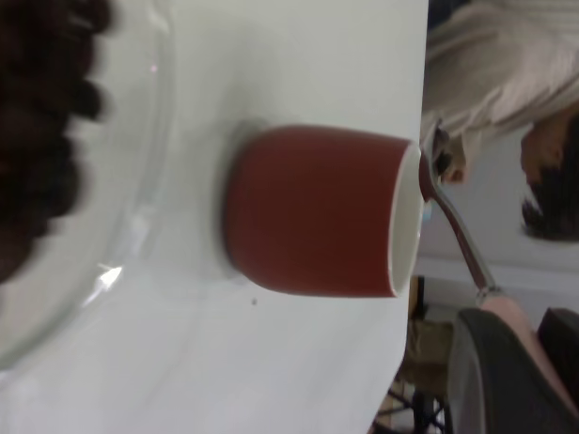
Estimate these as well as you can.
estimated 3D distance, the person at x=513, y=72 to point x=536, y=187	25 centimeters
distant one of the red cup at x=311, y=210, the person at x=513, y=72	The person
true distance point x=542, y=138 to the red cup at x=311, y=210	90 centimeters
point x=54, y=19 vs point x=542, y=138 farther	Point x=542, y=138
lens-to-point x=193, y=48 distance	26 centimeters
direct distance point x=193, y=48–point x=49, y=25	17 centimeters
